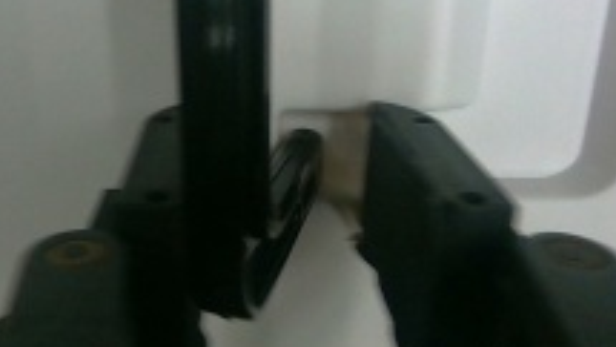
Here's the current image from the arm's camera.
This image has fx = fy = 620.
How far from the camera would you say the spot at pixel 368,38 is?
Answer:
97 millimetres
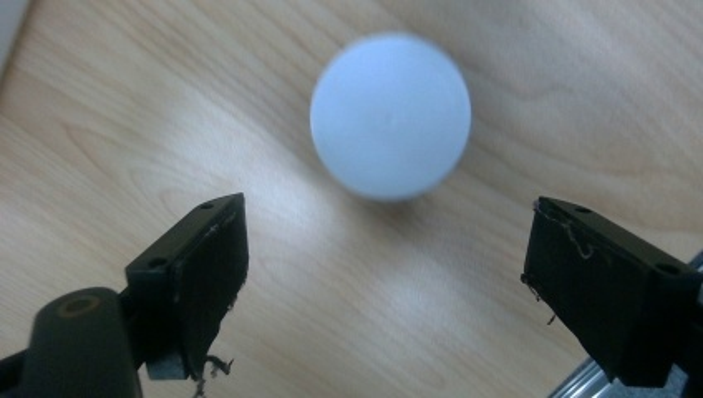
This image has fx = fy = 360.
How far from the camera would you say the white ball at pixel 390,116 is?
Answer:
90 millimetres
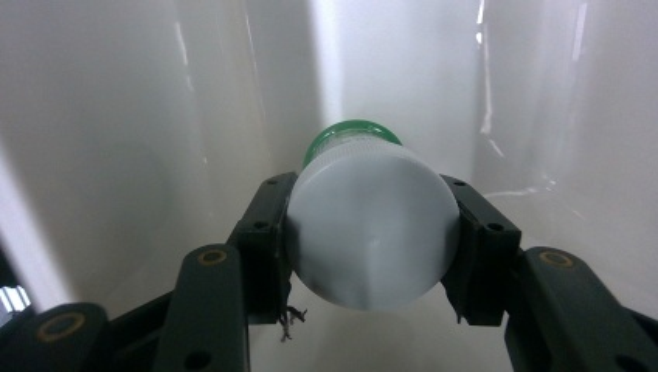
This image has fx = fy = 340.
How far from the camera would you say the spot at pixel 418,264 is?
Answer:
81 millimetres
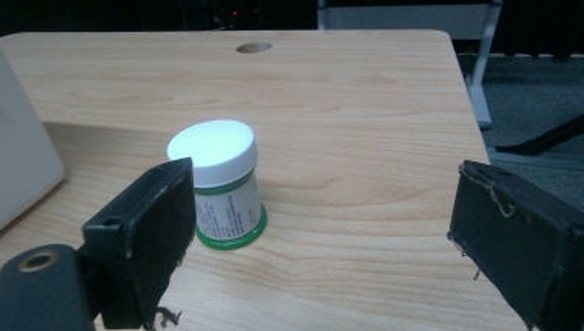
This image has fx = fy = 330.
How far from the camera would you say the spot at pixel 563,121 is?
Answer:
1290 millimetres
